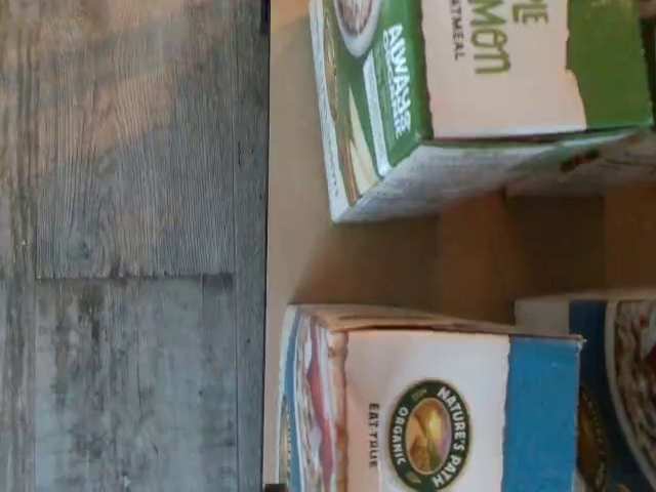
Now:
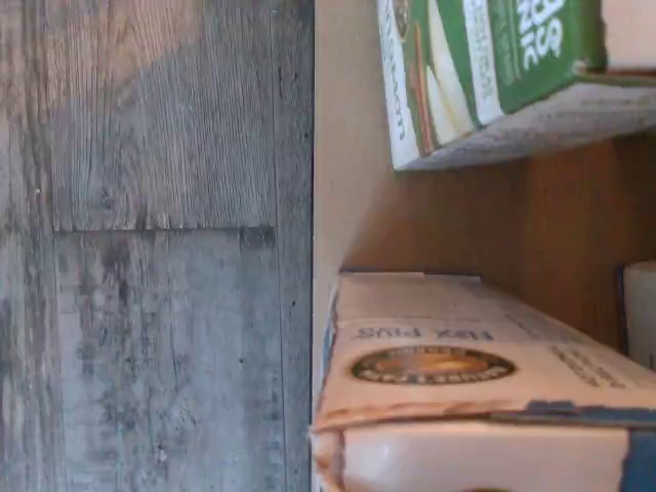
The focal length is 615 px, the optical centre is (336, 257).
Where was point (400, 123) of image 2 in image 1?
[335, 183]
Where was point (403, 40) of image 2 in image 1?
[335, 122]
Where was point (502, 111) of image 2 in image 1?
[390, 165]
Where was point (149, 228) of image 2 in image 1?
[121, 275]
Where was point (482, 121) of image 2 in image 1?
[381, 173]
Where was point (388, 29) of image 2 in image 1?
[325, 114]
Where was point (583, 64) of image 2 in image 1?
[420, 135]
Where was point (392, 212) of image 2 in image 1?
[331, 256]
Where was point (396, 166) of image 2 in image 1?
[334, 219]
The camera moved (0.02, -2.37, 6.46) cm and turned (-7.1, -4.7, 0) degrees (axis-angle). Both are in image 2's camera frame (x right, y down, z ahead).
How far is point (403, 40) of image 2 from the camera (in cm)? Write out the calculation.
Same point in image 1: (335, 122)
Lens distortion: small
Without the rotation = (335, 122) rotated by (7.1, 4.7, 0) degrees = (387, 39)
Disparity in x = 387 - 403 = -16 px
Pixels from centre = 387 - 336 = 51 px
Depth = (focal length * move right - pixels from centre * move ahead) / disparity = (615 * 0.02 - 51 * 6.46) / (-16) = (12.3 - 329.46) / (-16) = -317.16 / (-16) = 19.8 cm
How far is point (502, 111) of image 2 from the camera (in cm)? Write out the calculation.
Same point in image 1: (390, 165)
Lens distortion: small
Without the rotation = (390, 165) rotated by (7.1, 4.7, 0) degrees = (444, 84)
Disparity in x = 444 - 502 = -58 px
Pixels from centre = 444 - 336 = 108 px
Depth = (focal length * move right - pixels from centre * move ahead) / disparity = (615 * 0.02 - 108 * 6.46) / (-58) = (12.3 - 697.68) / (-58) = -685.38 / (-58) = 11.8 cm
